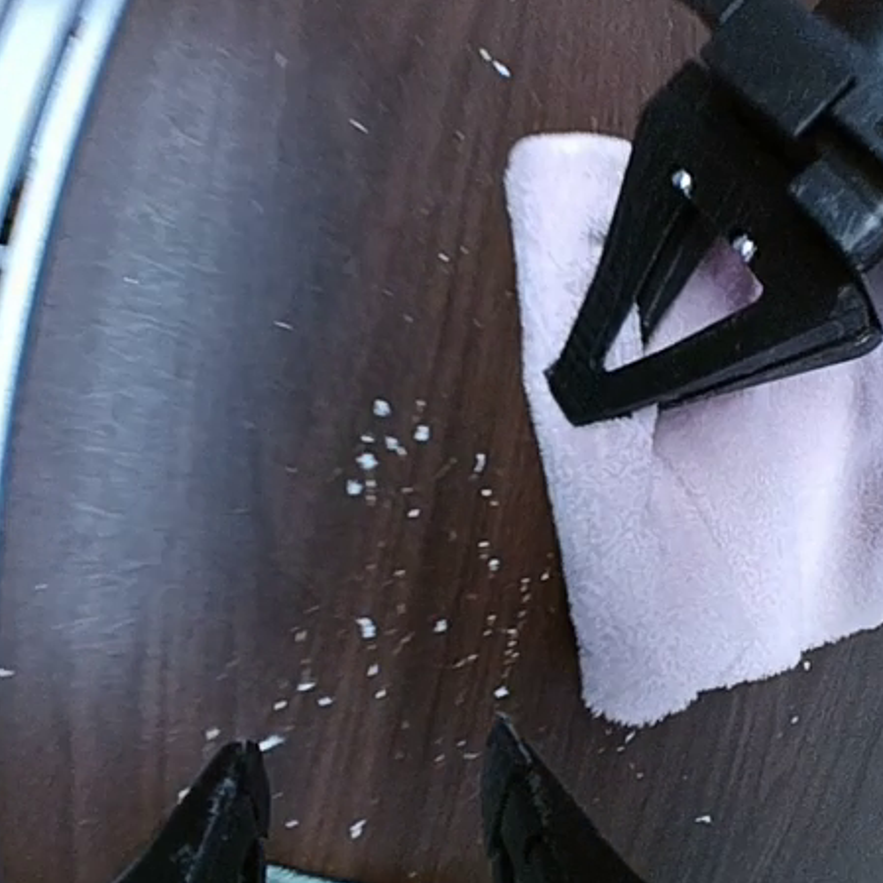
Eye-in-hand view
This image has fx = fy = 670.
Where is the pink towel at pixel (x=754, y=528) left-right relative to the gripper fingers, and how far? Reply in plain English.
=> Looks like 11.2 cm to the right.
How far forward of the tool tip is the pink towel, along the tool axis? Reply in plain English.
=> It's 8.3 cm.
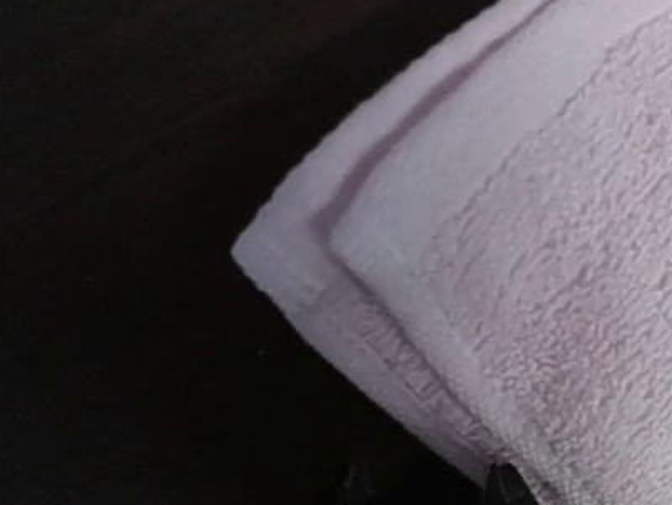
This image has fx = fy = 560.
Where is the towel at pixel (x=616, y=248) left-right relative to the gripper fingers, and how far? Reply in plain English.
=> Looks like 3.4 cm to the right.
How far forward of the tool tip is the towel, along the tool axis? Reply in plain English.
=> It's 2.1 cm.
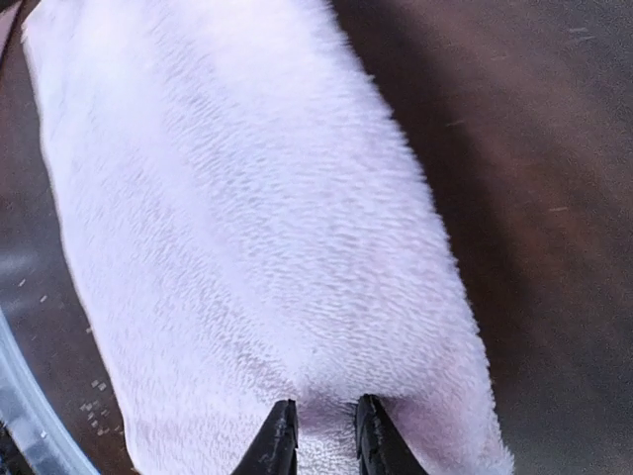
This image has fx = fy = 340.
Where is the towel at pixel (x=260, y=259) left-right relative to the gripper fingers, and how far? Reply in plain English.
=> Looks like 1.9 cm to the left.
How far forward of the tool tip is the towel at pixel (x=260, y=259), along the tool axis? Reply in plain English.
=> It's 2.1 cm.
